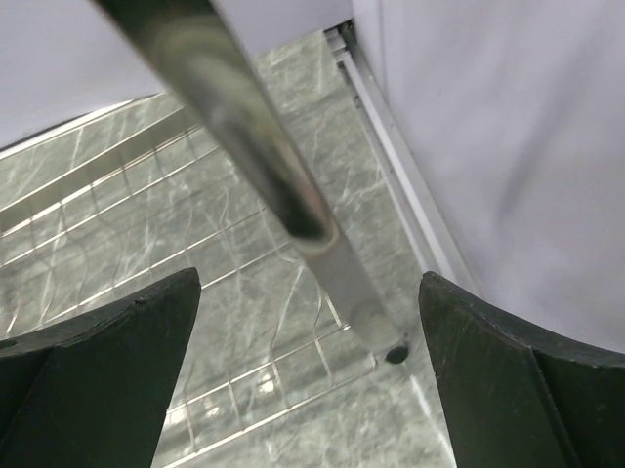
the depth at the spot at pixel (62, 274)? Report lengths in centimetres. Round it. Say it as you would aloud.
forty-two centimetres
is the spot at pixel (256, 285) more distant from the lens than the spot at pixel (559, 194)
yes
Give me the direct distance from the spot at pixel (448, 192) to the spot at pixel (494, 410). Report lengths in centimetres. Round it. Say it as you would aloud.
twenty-six centimetres
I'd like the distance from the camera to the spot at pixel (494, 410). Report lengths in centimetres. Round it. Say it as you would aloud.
eight centimetres
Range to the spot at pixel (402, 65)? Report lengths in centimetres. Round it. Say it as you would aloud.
thirty-three centimetres
